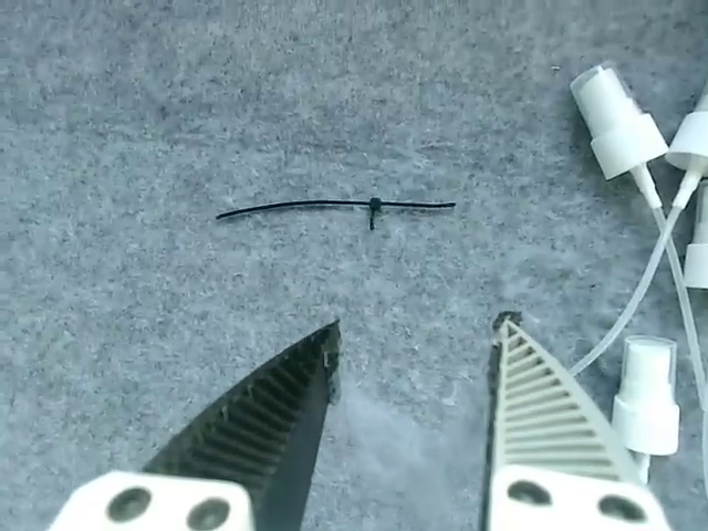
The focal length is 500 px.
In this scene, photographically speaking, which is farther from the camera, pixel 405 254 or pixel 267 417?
pixel 405 254

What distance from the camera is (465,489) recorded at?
0.729ft

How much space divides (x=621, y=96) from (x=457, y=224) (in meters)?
0.08

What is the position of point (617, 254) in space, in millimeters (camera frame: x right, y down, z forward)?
(108, -4, 205)

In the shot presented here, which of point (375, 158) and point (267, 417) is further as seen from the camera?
point (375, 158)

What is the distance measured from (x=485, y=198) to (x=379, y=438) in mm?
118

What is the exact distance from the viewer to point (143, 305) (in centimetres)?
25.2

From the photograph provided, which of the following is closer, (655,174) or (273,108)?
(655,174)

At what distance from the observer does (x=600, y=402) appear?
0.687ft

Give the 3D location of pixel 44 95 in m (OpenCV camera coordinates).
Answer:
(-0.158, -0.086, 0.256)

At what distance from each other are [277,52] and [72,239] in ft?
0.46

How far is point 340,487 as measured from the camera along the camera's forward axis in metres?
0.23

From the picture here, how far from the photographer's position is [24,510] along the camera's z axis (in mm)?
274

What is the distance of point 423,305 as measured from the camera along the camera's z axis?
222mm

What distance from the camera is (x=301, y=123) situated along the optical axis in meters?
0.23

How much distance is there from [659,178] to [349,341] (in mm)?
146

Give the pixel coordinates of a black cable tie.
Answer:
(375,205)

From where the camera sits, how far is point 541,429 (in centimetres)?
8.9
